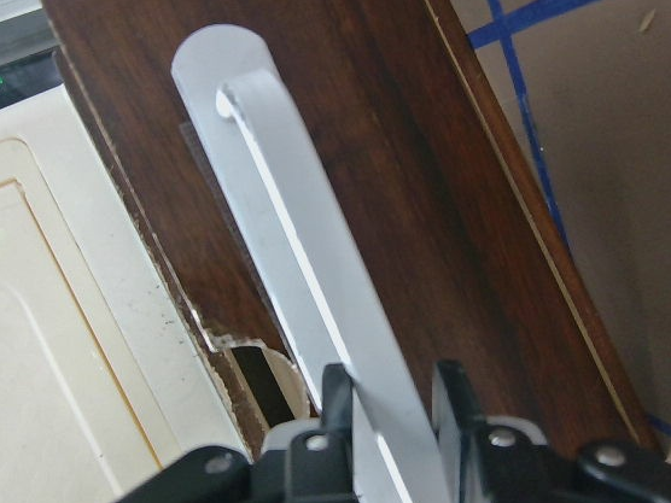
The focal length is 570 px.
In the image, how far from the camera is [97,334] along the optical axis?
10.75 inches

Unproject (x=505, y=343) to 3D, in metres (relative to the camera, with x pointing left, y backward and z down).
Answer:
(-0.092, -0.303, 0.050)

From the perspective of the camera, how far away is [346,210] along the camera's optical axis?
0.293 meters

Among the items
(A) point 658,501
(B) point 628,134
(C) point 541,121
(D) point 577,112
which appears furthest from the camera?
(C) point 541,121

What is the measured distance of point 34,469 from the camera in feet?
0.866

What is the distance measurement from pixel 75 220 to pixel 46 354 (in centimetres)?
6.4

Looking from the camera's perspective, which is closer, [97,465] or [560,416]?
[97,465]

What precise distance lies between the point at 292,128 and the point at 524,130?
20.2 centimetres

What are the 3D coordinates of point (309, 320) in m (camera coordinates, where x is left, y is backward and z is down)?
(0.007, -0.161, 0.020)

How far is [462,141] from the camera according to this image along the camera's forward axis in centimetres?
30.6

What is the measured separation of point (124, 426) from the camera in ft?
0.891

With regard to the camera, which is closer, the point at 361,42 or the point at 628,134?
the point at 628,134

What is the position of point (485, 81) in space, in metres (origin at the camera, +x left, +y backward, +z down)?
(-0.084, -0.311, -0.095)

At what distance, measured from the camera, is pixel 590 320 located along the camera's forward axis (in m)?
0.313

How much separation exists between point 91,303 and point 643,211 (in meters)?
0.262

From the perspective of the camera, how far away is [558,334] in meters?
0.309

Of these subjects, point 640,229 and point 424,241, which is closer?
point 640,229

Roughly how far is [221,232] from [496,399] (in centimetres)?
16.9

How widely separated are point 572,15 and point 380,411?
0.196 metres

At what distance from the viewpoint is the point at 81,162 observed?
0.907ft

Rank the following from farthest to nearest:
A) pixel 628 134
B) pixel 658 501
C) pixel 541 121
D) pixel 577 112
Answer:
pixel 541 121
pixel 577 112
pixel 628 134
pixel 658 501

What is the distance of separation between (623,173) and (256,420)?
0.684ft

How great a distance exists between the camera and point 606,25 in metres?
0.225
